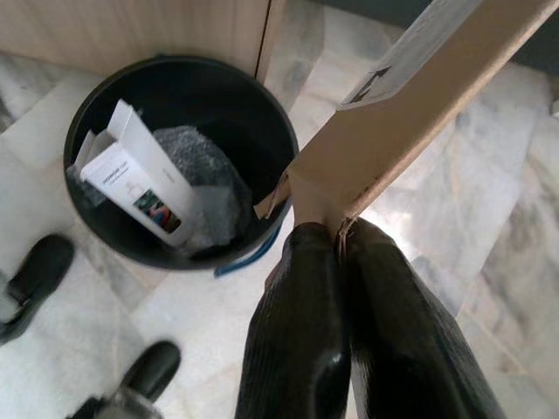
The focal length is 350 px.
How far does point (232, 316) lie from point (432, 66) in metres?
0.658

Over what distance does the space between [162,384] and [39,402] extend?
0.210 meters

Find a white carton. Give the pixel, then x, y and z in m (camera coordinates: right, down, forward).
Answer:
(144, 188), at (-0.199, -0.028, 0.526)

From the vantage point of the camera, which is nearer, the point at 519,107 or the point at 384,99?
the point at 384,99

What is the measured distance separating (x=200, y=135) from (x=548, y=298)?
0.877 m

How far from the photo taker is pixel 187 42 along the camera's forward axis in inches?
19.51

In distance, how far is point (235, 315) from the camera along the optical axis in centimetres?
68.9

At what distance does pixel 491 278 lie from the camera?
32.05 inches

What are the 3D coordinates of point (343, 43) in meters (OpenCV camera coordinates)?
(0.159, -0.396, 0.849)

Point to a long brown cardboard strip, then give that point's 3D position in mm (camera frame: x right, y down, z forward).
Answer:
(420,113), at (34, -22, 83)

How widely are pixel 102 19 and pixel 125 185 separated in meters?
0.228

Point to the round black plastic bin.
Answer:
(262, 113)

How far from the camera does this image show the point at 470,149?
85.6 cm

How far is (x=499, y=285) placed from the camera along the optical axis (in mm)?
815

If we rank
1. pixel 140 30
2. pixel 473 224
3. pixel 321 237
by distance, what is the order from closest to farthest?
pixel 321 237, pixel 140 30, pixel 473 224

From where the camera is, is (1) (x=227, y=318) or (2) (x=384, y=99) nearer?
(2) (x=384, y=99)

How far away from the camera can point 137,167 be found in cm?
49.4

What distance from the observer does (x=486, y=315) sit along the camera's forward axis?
0.798 m

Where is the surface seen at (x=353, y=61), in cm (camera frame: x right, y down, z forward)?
(18.1, -35.0, 84.5)

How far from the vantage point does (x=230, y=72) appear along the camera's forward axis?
48.1cm
